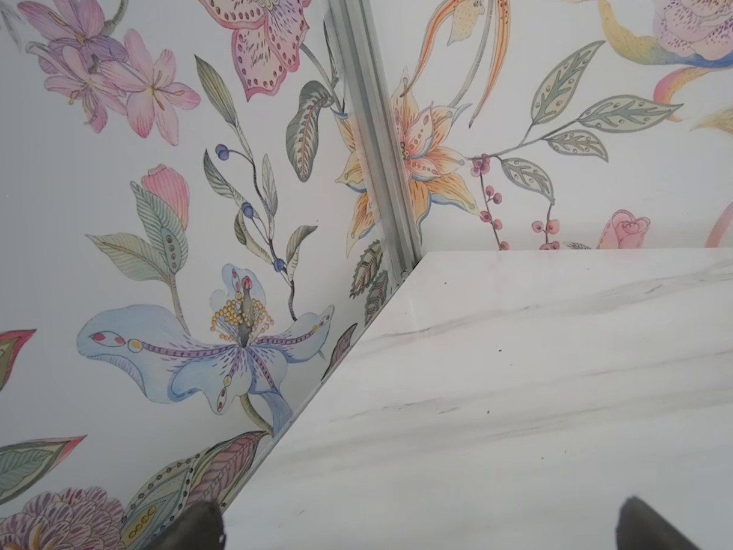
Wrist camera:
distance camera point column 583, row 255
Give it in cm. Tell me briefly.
The estimated depth of point column 583, row 255 from the camera is 42.8 centimetres.
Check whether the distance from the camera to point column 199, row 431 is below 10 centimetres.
no
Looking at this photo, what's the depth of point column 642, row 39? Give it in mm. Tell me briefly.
Looking through the camera, point column 642, row 39 is about 350 millimetres away.
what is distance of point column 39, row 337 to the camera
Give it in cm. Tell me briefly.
The distance from the camera to point column 39, row 337 is 25.8 centimetres.
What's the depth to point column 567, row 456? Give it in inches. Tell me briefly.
In this image, the depth of point column 567, row 456 is roughly 9.1 inches.
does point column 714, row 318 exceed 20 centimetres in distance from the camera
yes
